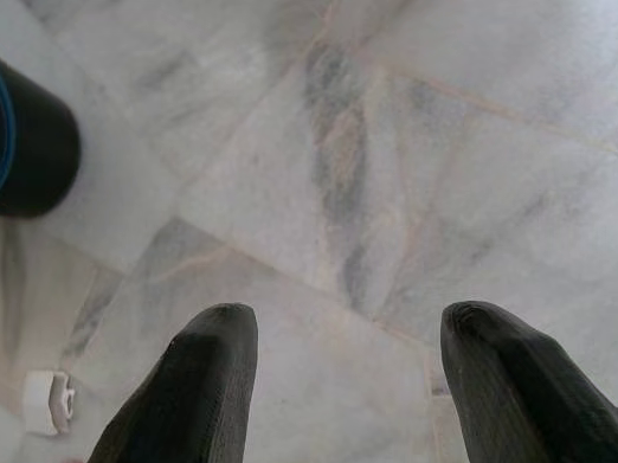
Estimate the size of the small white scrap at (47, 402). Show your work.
Real size ≈ 10.9 cm
Endpoints: (43, 436), (51, 371)
Size in the image = sqrt((51 - 43)^2 + (436 - 371)^2) = 65 px
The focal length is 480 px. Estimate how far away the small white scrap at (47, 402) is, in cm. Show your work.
Depth = focal length * real size / size in the image = 480 * 10.9 / 65 = 80.5 cm
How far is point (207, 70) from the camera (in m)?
0.742
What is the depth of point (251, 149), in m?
0.711
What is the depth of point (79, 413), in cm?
79.5
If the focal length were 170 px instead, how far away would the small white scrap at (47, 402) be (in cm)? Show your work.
Depth = focal length * real size / size in the image = 170 * 10.9 / 65 = 28.5 cm
